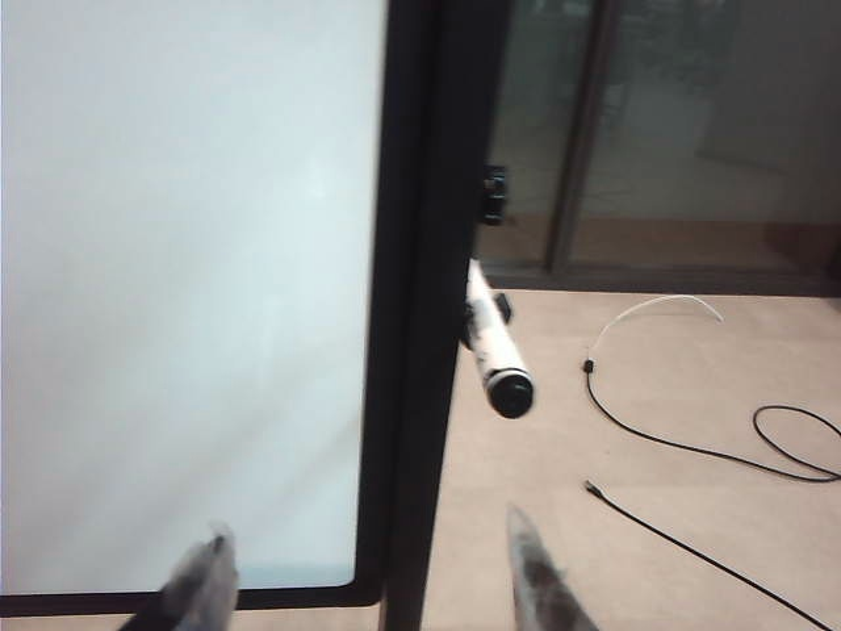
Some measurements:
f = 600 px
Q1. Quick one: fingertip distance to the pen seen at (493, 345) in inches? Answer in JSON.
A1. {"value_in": 4.8}

